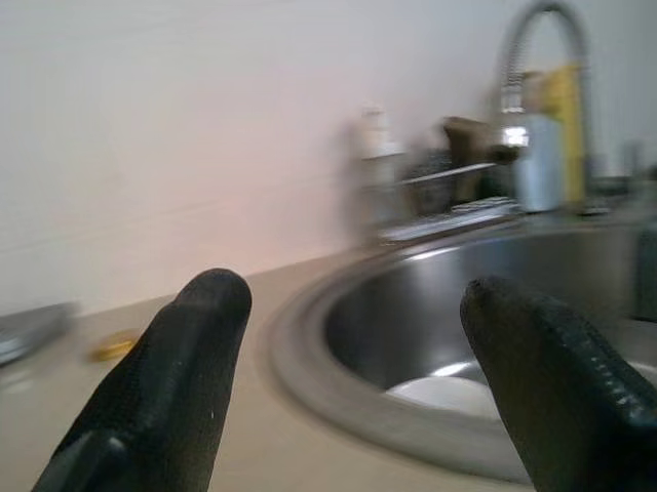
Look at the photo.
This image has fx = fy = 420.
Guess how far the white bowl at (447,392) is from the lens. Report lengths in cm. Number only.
44.9
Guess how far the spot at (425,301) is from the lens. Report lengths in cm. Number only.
49.7
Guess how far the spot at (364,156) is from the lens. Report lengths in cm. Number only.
56.0
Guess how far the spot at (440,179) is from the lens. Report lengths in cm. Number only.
54.4
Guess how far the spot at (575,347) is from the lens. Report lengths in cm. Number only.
6.6
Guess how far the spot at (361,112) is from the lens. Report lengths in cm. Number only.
56.1
